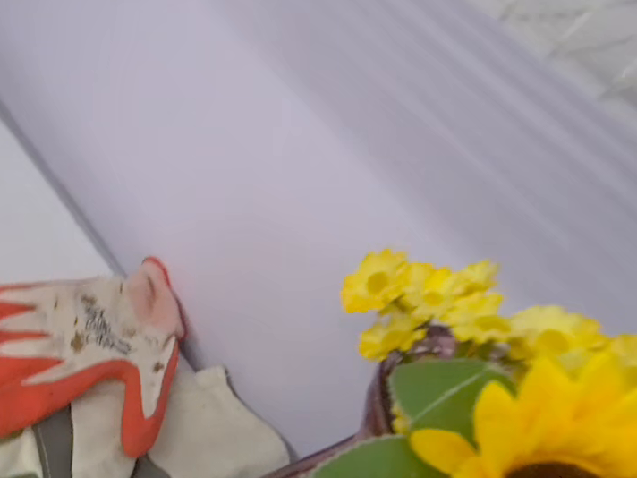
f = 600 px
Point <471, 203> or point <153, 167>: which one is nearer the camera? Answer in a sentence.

The nearer to the camera, of point <471, 203> and point <153, 167>, is point <471, 203>.

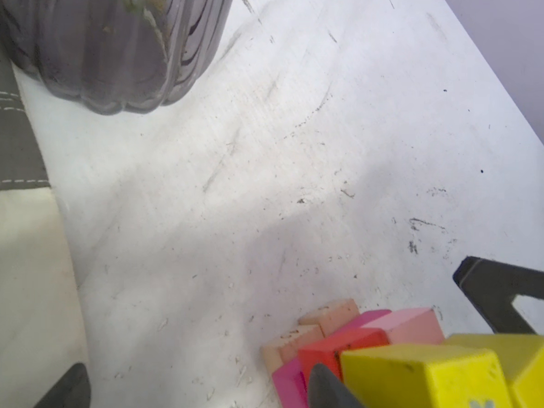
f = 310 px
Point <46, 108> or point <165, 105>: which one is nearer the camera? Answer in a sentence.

The nearer to the camera, of point <46, 108> and point <165, 105>, is point <46, 108>.

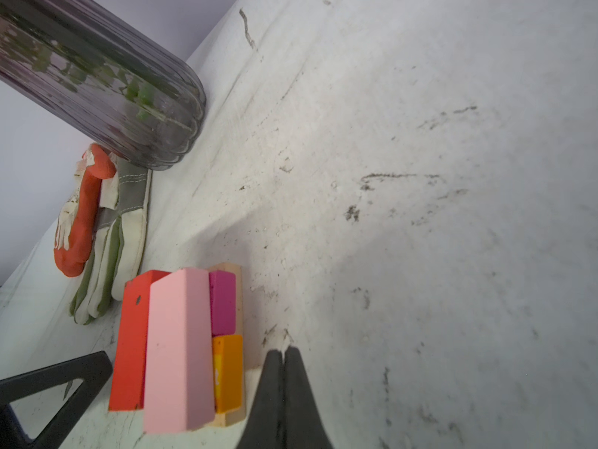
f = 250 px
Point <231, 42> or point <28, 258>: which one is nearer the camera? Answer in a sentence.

The nearer to the camera, of point <231, 42> and point <28, 258>, is point <231, 42>.

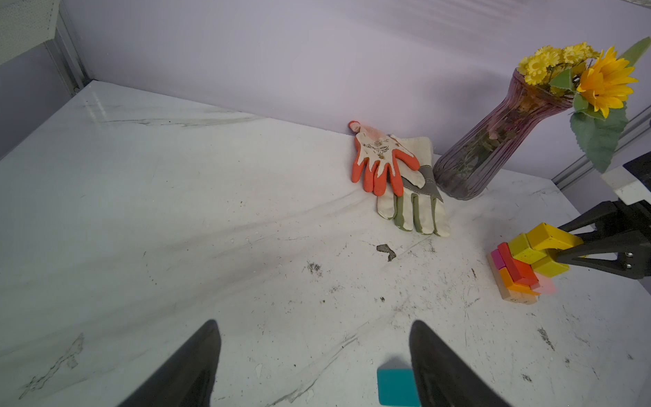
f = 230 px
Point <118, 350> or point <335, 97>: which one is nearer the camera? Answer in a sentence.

The nearer to the camera, of point <118, 350> and point <335, 97>, is point <118, 350>.

